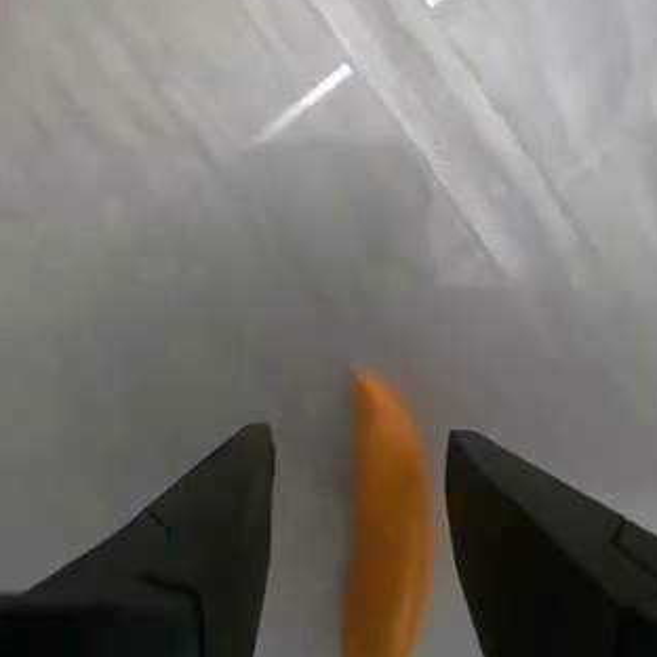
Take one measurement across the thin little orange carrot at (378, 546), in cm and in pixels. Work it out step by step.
Real span ≈ 1.4 cm
Edge pixels: (350, 543), (432, 552)
Apparent span = √((432 - 350)² + (552 - 543)²) = 82 px
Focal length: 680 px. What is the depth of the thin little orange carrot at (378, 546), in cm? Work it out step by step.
Distance from the camera = focal length × real span / apparent span = 680 × 1.4 / 82 = 11.6 cm
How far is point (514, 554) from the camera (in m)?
0.079
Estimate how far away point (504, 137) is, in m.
0.111
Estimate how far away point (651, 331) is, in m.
0.115
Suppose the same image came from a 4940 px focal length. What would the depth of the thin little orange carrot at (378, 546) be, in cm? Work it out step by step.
Distance from the camera = focal length × real span / apparent span = 4940 × 1.4 / 82 = 84.3 cm
